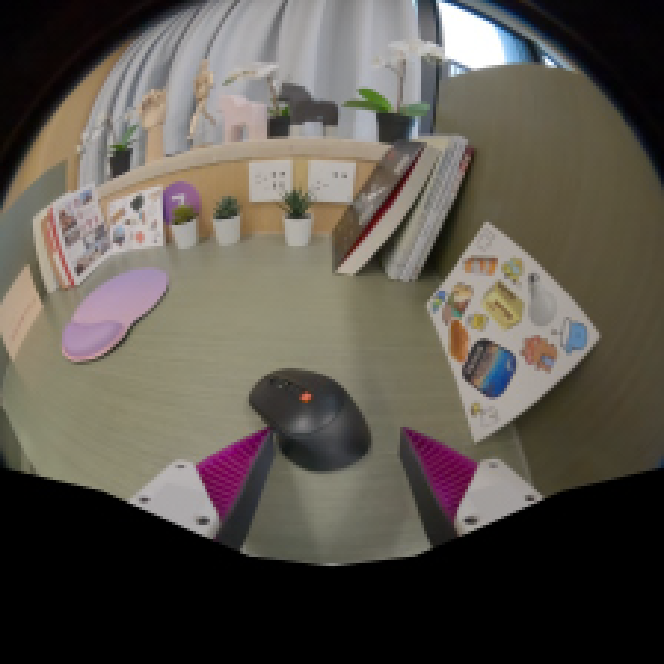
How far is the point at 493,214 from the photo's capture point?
0.251 metres

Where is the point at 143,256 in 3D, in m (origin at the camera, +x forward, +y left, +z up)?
(0.454, 0.429, 0.170)

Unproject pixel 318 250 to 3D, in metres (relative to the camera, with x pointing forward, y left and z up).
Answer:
(0.468, 0.026, 0.150)

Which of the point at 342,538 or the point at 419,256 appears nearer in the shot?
the point at 342,538

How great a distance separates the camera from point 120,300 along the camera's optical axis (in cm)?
32.3

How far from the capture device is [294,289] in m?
0.366

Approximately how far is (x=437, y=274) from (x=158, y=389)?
45.0 cm

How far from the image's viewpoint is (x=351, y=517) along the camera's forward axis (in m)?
0.154

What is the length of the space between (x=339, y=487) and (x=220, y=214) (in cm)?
50.0

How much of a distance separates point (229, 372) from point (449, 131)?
19.41 inches

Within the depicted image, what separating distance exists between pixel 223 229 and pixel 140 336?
27.6 cm

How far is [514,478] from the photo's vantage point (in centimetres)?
7.3

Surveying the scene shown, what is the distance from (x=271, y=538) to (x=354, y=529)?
60 mm

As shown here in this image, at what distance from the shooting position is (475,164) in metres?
0.263

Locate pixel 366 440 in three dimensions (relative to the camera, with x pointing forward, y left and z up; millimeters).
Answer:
(186, -26, -83)

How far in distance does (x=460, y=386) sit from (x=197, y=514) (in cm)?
25.7

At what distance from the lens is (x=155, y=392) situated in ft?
0.711

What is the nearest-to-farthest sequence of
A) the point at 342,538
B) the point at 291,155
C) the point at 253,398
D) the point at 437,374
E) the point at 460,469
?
1. the point at 460,469
2. the point at 342,538
3. the point at 253,398
4. the point at 437,374
5. the point at 291,155

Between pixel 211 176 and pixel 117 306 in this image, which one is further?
pixel 211 176

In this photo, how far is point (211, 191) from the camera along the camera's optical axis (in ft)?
1.473

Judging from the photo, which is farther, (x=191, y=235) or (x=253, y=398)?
(x=191, y=235)

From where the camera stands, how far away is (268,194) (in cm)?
46.0

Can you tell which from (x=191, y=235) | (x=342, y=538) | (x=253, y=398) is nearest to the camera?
(x=342, y=538)
